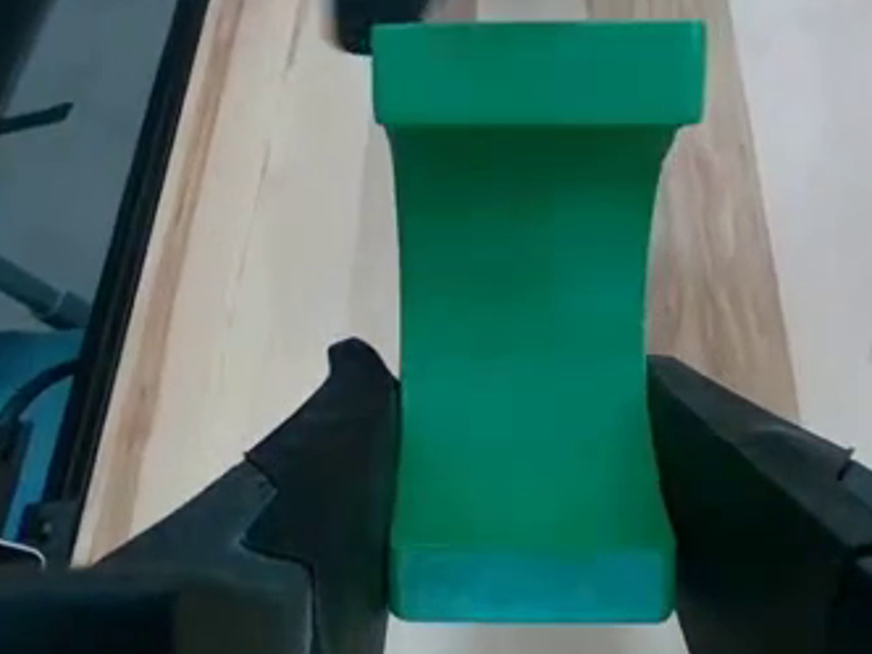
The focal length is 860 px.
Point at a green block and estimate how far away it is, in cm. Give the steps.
Position in the image: (537, 109)
Edge pixels: (539, 24), (539, 621)
Span in pixels = 621 - 24 = 597 px
Real span ~ 6.0 cm
Distance = focal length * real span / span in pixels = 860 * 6.0 / 597 = 8.6 cm
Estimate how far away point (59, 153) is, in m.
1.889
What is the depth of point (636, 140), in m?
0.089
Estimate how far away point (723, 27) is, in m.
0.275
